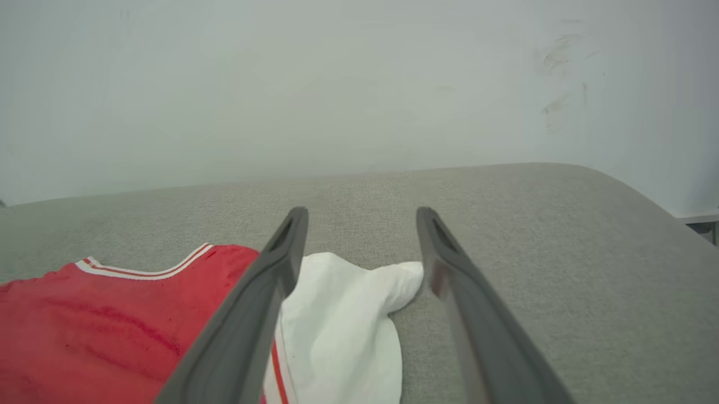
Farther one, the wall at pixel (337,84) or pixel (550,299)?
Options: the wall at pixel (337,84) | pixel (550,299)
the wall at pixel (337,84)
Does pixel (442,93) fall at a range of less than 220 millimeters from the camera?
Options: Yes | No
No
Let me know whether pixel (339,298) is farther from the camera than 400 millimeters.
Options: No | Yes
No
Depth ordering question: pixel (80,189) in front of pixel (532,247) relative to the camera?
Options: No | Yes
No
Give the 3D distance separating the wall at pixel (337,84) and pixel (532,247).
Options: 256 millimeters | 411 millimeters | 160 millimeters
411 millimeters
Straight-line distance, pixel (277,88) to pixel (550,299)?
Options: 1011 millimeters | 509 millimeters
509 millimeters
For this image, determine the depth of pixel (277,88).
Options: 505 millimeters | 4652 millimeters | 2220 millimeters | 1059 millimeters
505 millimeters
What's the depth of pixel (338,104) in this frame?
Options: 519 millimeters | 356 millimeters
519 millimeters
